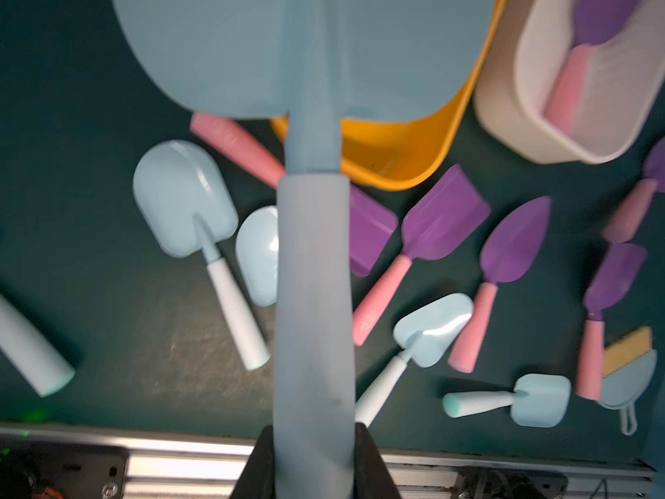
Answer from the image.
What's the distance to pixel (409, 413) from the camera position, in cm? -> ~35.2 cm.
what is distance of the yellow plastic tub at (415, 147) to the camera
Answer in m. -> ~0.270 m.
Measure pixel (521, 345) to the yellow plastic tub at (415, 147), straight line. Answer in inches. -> ~11.8 in.
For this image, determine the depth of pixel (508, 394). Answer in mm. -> ~381 mm.
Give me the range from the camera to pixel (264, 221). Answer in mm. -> ~263 mm.
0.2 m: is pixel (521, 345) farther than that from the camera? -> Yes.
